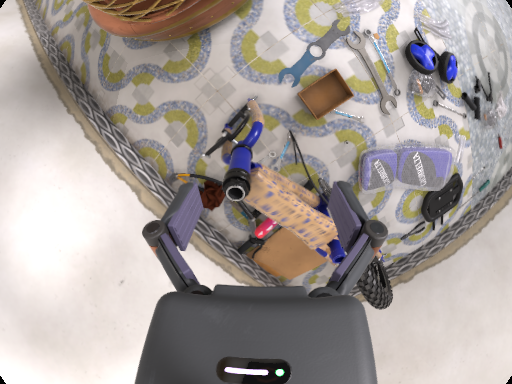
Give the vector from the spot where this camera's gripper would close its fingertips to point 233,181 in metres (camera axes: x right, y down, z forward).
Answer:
(-0.036, -0.016, 0.114)

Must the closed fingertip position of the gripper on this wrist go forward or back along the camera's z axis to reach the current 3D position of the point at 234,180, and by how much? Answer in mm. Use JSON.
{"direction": "forward", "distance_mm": 116}

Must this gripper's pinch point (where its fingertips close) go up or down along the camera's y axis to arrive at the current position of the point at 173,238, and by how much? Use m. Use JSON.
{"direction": "down", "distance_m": 0.027}

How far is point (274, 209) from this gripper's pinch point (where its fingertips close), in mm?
195

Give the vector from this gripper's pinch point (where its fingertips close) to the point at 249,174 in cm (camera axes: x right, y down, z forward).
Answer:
(-1.6, -2.7, 14.0)

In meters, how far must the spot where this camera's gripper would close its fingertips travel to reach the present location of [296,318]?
0.098

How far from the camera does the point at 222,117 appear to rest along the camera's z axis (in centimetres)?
54.9

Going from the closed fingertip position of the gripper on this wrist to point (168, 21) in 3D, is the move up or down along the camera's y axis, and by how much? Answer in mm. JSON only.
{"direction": "up", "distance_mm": 387}

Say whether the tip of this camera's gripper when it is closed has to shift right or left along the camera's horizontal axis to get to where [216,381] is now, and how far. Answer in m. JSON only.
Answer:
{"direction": "left", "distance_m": 0.016}

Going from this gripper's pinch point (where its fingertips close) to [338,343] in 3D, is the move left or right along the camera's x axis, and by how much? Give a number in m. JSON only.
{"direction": "right", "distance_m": 0.016}

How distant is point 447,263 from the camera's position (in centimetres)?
56.0

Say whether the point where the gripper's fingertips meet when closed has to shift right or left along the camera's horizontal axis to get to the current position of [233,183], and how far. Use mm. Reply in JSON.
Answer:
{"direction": "left", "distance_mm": 36}

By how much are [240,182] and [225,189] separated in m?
0.023

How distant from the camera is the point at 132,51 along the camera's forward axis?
431 millimetres

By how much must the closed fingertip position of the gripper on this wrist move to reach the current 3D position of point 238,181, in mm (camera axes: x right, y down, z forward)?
(-30, -16, 117)

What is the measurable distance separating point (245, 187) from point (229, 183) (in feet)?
0.073

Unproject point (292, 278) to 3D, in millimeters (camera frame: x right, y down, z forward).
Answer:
(195, 461, 929)

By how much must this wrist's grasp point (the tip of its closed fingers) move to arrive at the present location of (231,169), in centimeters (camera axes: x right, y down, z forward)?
(-4.2, -3.4, 13.4)

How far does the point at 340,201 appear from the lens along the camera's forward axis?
111 mm
